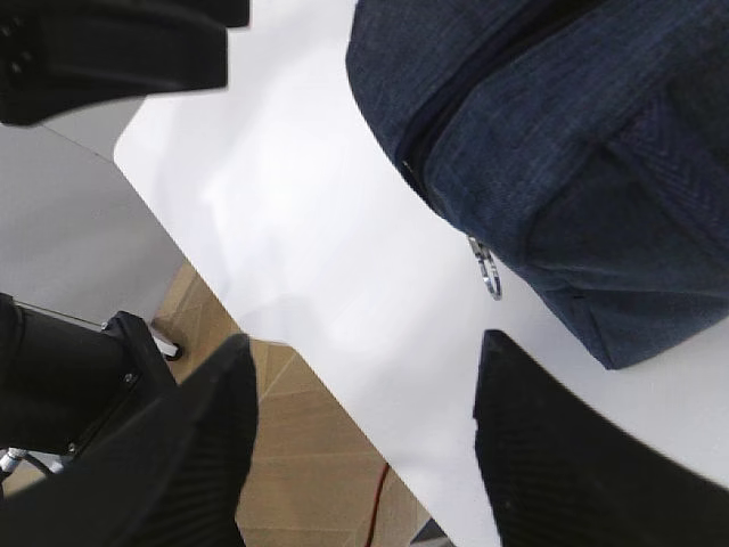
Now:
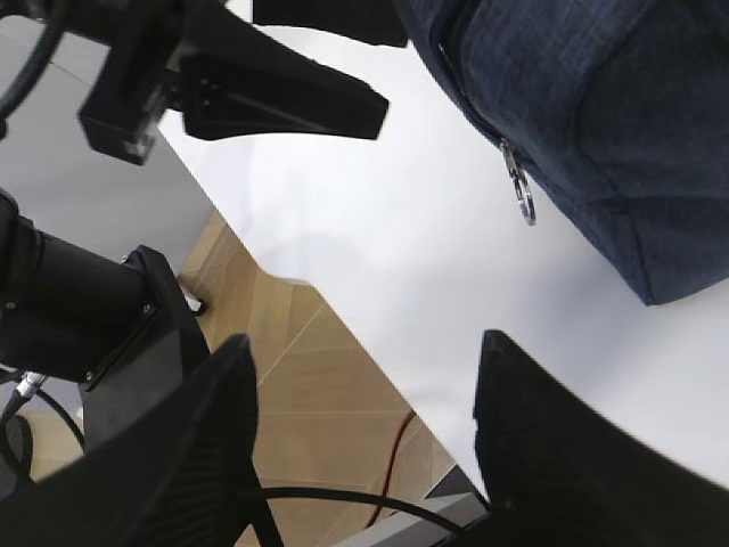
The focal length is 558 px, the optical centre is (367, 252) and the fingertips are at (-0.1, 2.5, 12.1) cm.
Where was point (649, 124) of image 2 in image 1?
[589, 249]
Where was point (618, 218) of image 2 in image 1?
[575, 302]
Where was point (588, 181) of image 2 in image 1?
[543, 280]
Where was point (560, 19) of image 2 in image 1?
[507, 165]
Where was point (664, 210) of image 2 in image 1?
[613, 298]
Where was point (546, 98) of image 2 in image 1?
[499, 228]
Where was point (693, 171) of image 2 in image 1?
[631, 277]
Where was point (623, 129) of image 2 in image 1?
[567, 253]
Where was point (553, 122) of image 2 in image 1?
[506, 247]
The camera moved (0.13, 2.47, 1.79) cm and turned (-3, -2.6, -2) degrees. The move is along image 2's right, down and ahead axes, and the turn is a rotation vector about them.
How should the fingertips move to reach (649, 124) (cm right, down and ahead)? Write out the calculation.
In image 1: (589, 249)
Lens distortion: small
Without the rotation = (589, 249) rotated by (3, 2.6, 2) degrees = (620, 228)
Shift in y = 228 − 124 = 104 px
Pixels from centre = 228 − 252 = -24 px
Depth = (focal length × move down − pixels from centre × move ahead) / shift = (558 × 2.47 − (-24) × 1.79) / 104 = (1378.26 − (-42.96)) / 104 = 1421.22 / 104 = 13.7 cm
Right of the camera = (x − centre x) × depth / focal length = (649 − 367) × 13.7 / 558 = 6.9 cm
Down from the camera = (y − centre y) × depth / focal length = (124 − 252) × 13.7 / 558 = -3.1 cm
Offset = (right, down, depth) − fingertips = (6.9, -3.1, 13.7) − (-0.1, 2.5, 12.1) = (7.0, -5.6, 1.6) cm
Between the fingers? no
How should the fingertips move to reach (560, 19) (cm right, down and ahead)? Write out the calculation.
In image 1: (507, 165)
Lens distortion: small
Without the rotation = (507, 165) rotated by (3, 2.6, 2) degrees = (539, 139)
Shift in y = 139 − 19 = 120 px
Pixels from centre = 139 − 252 = -113 px
Depth = (focal length × move down − pixels from centre × move ahead) / shift = (558 × 2.47 − (-113) × 1.79) / 120 = (1378.26 − (-202.27)) / 120 = 1580.53 / 120 = 13.2 cm
Right of the camera = (x − centre x) × depth / focal length = (560 − 367) × 13.2 / 558 = 4.6 cm
Down from the camera = (y − centre y) × depth / focal length = (19 − 252) × 13.2 / 558 = -5.5 cm
Offset = (right, down, depth) − fingertips = (4.6, -5.5, 13.2) − (-0.1, 2.5, 12.1) = (4.7, -8.0, 1.1) cm
Between the fingers? no
